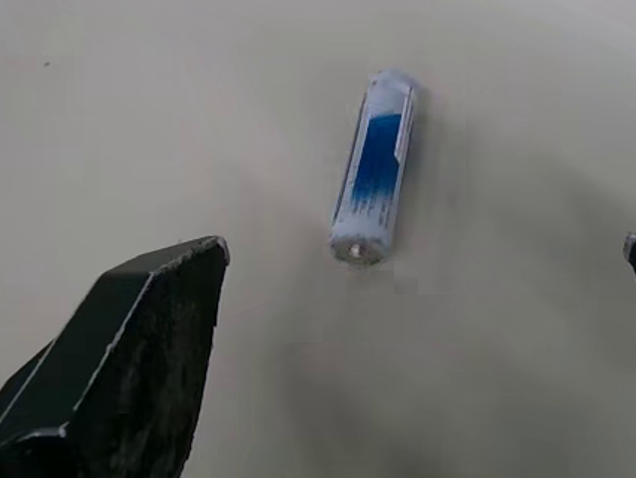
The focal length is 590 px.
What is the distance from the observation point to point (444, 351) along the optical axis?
0.116m

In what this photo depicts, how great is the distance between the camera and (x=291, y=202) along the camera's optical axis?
13.5 cm

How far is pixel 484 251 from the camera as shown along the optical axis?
125 millimetres

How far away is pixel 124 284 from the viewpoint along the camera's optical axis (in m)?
0.073

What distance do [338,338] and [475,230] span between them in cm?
3.9

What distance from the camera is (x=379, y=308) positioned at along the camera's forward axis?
0.122 meters

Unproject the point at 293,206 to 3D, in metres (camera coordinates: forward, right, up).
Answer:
(0.135, -0.005, 0.008)

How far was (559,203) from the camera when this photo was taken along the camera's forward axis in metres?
0.129

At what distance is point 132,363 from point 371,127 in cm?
8.3

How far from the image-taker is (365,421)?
11.0 centimetres

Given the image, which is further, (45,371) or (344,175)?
(344,175)

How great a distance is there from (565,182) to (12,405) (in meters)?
0.117

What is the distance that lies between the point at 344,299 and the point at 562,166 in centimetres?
6.1

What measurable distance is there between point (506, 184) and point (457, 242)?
0.020 metres

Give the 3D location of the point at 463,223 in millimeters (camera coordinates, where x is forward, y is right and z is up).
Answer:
(129, 33, 4)

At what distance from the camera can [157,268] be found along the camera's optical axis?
76 mm

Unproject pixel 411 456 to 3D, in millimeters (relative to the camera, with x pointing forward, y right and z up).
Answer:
(106, 17, -40)

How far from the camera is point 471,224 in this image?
12.9 centimetres

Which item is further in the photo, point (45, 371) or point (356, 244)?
point (356, 244)

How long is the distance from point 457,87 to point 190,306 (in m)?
0.095
